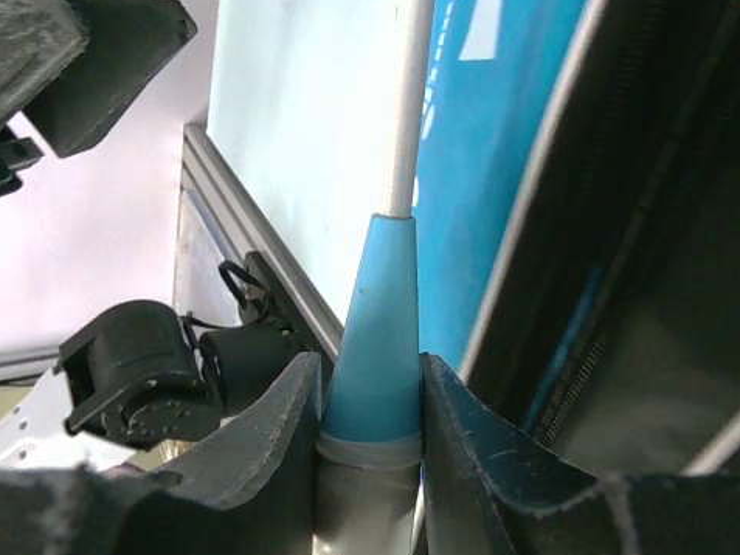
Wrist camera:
distance camera the surface at (739, 298)
5.8 inches
Work out how far the surface at (447, 64) is from the camera's viewpoint.
8.0 inches
Is the surface at (219, 183) farther from the camera than the surface at (143, 174), or is it the other way around?
The surface at (143, 174)
is the surface at (734, 92) closer than 3 inches to the camera
No
If you stretched a string from the surface at (734, 92) straight to the surface at (50, 103), how long would it be?
8.6 inches
